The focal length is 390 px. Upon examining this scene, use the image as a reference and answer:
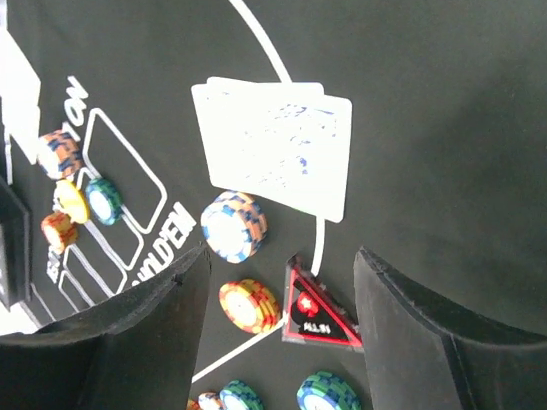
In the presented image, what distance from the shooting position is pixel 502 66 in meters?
0.130

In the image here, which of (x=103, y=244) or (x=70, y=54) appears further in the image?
(x=103, y=244)

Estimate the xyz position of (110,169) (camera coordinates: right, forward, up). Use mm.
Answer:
(-137, 332, 30)

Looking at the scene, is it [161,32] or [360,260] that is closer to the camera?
[360,260]

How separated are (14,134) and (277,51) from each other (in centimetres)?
37.9

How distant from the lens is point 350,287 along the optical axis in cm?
21.8

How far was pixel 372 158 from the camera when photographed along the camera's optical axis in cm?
17.6

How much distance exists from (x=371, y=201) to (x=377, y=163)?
0.78 inches

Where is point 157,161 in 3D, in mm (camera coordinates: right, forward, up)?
(-83, 283, 31)

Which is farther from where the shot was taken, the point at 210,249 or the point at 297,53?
the point at 210,249

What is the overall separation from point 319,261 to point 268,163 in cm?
6.3

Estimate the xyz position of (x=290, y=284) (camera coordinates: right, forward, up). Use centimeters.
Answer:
(1.0, 23.8, -4.8)

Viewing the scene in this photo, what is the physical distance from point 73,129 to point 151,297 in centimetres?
30.1

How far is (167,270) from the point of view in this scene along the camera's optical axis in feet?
0.389

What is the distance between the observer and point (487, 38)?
13.0cm

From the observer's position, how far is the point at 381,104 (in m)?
0.163

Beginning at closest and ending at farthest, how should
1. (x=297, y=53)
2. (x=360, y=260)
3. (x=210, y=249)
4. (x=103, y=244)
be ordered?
(x=360, y=260)
(x=297, y=53)
(x=210, y=249)
(x=103, y=244)

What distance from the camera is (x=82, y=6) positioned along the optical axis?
0.262 metres

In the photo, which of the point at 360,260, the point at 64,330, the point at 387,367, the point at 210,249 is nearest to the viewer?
the point at 64,330

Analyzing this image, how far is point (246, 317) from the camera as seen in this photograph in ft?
0.891

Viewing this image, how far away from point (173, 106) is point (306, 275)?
0.133 metres

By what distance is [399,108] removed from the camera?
0.521ft

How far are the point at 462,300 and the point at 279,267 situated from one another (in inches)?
4.32
